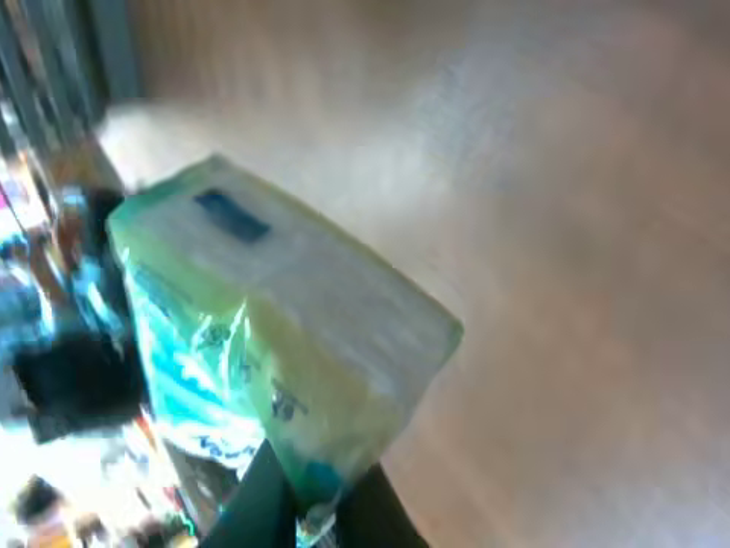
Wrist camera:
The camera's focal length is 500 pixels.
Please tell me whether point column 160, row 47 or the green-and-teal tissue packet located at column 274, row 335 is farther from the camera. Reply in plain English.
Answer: I think point column 160, row 47.
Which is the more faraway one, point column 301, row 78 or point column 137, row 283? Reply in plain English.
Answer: Point column 301, row 78 is deeper.
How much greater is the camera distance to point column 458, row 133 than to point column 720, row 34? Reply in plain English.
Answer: 5 centimeters behind.
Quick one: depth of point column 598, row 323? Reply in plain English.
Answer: About 13 centimeters from the camera.
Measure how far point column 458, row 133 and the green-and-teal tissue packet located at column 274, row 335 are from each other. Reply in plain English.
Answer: Roughly 9 centimeters.
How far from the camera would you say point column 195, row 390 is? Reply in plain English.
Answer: 9 centimeters, roughly.
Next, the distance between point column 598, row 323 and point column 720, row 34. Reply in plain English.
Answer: Roughly 7 centimeters.
